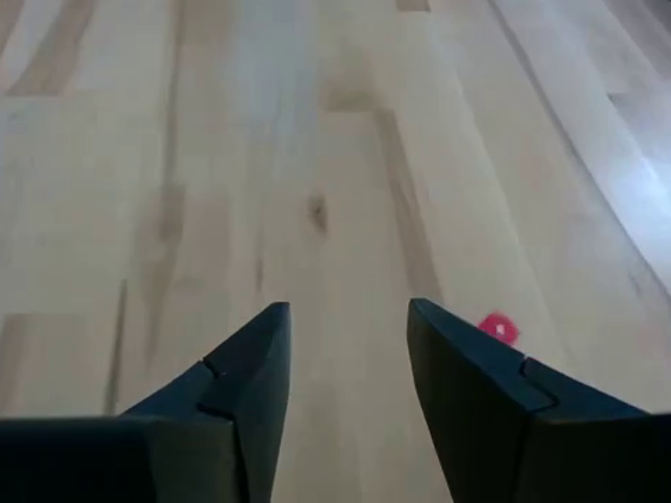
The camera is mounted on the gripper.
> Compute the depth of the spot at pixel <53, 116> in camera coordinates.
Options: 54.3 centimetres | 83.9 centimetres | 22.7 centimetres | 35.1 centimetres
22.7 centimetres
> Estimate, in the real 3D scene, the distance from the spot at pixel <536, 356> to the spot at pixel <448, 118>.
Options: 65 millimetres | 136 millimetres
136 millimetres
